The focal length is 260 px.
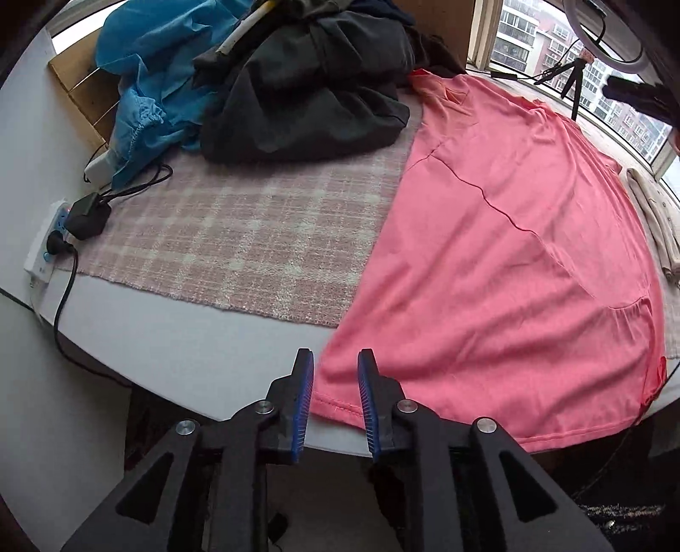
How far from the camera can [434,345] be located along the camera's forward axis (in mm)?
149

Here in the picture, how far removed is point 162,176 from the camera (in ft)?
0.81

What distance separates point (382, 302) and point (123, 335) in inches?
8.54

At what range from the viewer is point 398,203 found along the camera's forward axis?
0.20 m

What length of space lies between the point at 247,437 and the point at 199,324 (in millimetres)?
130

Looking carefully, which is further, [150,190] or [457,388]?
[150,190]

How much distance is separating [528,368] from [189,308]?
0.25 meters

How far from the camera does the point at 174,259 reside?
0.638 ft

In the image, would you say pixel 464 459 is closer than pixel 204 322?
Yes

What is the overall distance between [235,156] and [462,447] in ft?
0.91

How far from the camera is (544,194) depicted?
0.20m

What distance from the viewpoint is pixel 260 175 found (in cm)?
22.7

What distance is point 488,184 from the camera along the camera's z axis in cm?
20.6

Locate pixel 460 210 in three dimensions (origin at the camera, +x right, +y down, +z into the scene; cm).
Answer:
(10.3, -6.3, 19.4)

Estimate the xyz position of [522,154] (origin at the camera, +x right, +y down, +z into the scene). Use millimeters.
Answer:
(228, -162, 229)

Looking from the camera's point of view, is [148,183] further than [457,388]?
Yes

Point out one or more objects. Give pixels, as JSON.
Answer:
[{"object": "power strip", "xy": [41, 252]}]

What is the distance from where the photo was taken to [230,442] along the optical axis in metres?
0.06
